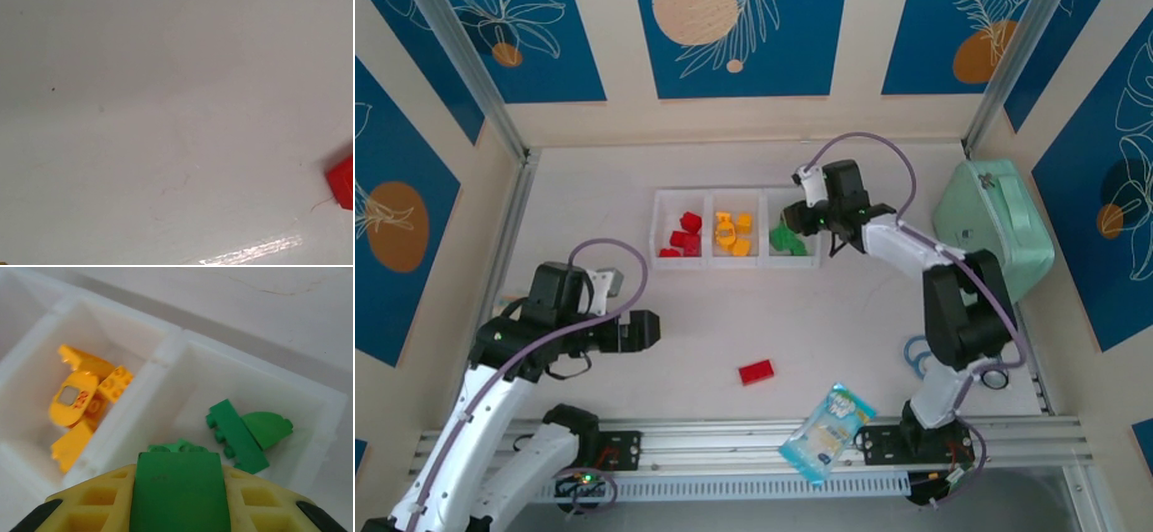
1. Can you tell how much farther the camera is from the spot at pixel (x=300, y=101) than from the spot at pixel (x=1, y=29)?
About 6.4 cm
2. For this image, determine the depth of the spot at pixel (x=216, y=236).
About 28.1 cm
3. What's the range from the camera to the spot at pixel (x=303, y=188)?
About 30.6 cm
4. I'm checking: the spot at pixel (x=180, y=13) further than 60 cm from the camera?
No
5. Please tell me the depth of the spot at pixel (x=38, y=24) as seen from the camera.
About 25.1 cm
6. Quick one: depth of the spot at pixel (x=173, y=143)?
About 27.5 cm
